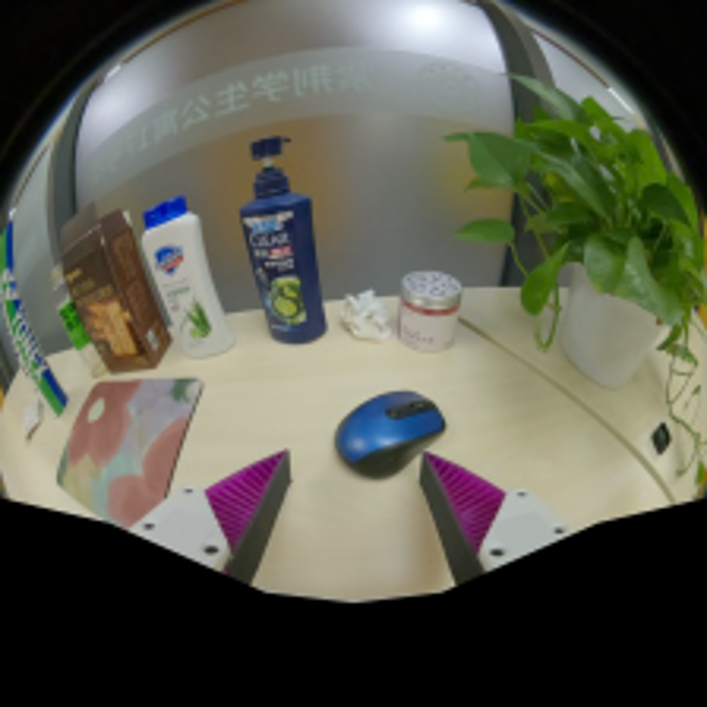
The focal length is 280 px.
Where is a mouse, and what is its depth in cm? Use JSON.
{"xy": [383, 433], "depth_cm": 19.1}
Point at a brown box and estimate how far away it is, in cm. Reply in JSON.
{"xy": [127, 326], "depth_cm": 26.3}
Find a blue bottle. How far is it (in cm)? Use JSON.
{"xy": [279, 228], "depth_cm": 23.7}
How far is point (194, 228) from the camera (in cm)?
23.1
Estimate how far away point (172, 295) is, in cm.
26.2
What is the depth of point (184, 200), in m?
0.22
